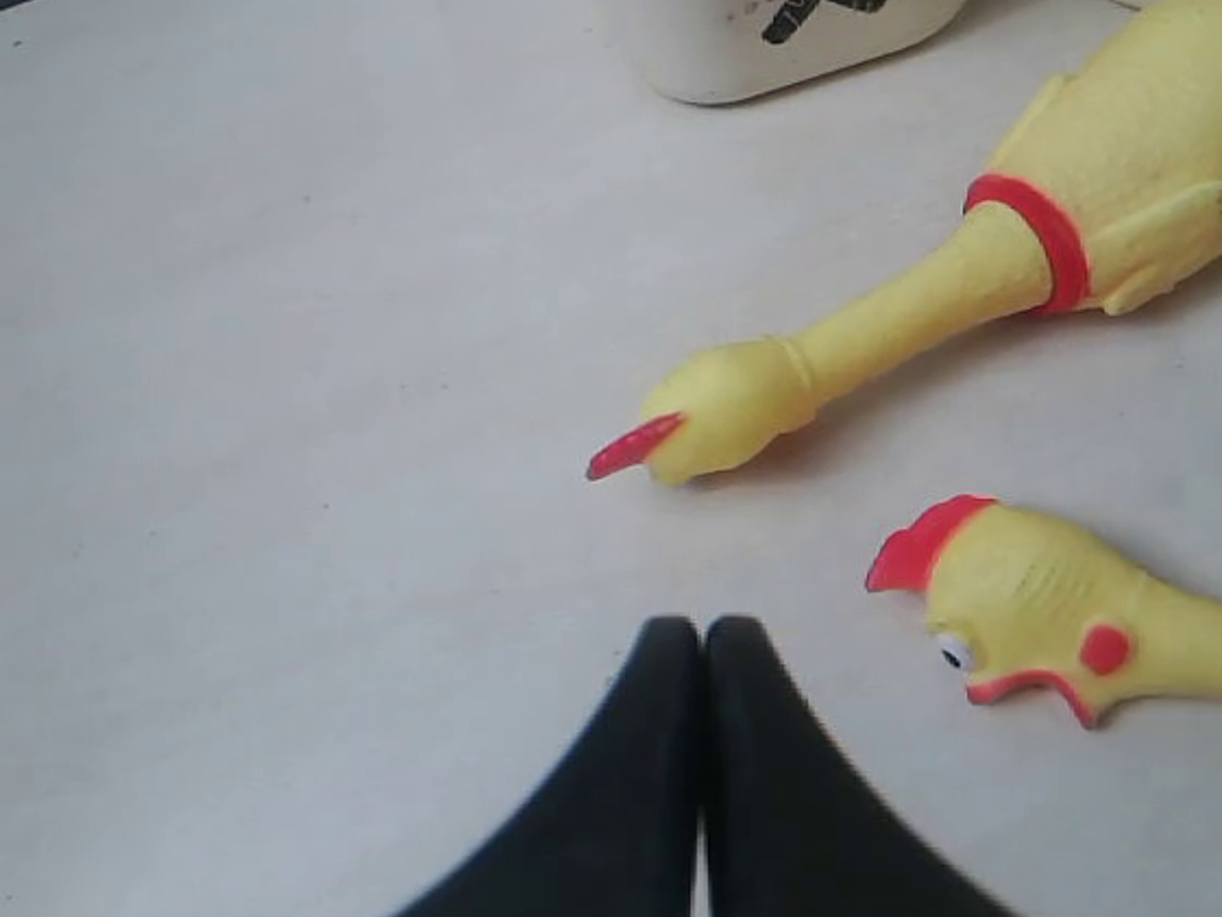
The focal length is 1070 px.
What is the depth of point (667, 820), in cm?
7.7
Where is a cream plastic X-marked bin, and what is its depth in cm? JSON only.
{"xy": [724, 18], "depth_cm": 40.9}
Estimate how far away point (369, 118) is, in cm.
48.8
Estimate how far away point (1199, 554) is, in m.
0.333
